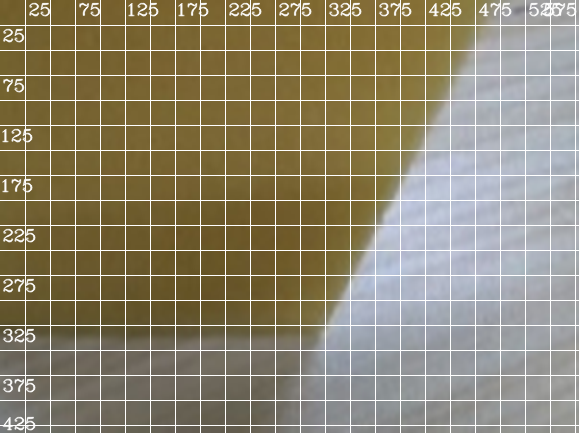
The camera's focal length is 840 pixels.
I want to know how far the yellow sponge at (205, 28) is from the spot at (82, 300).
Around 6.7 cm.
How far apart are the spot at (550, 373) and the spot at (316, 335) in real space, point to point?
4.5 cm
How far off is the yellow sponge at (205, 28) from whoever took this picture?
It's roughly 9.5 cm from the lens.
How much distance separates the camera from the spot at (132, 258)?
The depth is 13.4 cm.
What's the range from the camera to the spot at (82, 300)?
About 14.4 cm.
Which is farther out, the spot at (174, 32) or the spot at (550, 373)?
Looks like the spot at (550, 373).
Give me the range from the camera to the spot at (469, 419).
Looks like 16.4 cm.
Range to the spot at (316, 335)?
Looks like 16.6 cm.
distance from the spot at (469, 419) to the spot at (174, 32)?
I get 10.2 cm.
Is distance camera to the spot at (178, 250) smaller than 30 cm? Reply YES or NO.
YES
